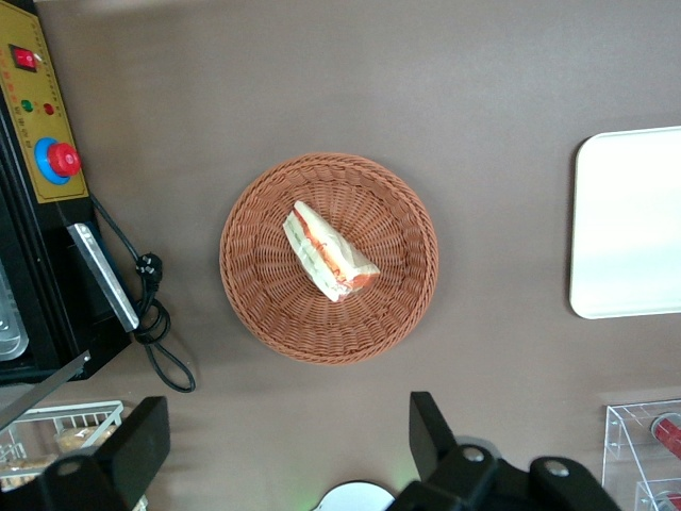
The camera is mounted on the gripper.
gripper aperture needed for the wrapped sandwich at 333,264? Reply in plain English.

Maybe 6.4 cm.

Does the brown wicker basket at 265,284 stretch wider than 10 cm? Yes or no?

yes

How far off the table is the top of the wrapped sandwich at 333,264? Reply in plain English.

Its top is 12.2 cm up.

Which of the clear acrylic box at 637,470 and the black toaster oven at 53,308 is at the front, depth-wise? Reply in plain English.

The black toaster oven is closer.

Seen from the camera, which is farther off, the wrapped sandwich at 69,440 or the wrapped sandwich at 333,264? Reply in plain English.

Farther: the wrapped sandwich at 69,440

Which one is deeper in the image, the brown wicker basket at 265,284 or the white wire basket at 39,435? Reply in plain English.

The white wire basket, I'd say.

